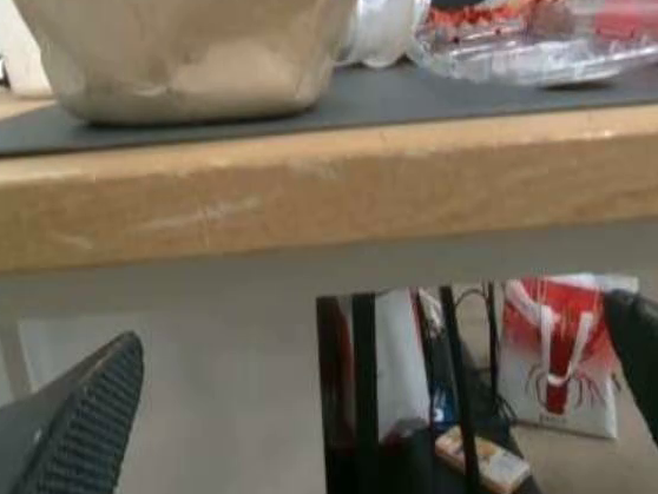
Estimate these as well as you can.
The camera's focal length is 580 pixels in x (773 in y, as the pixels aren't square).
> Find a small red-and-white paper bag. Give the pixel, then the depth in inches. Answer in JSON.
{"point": [564, 360], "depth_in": 52.5}
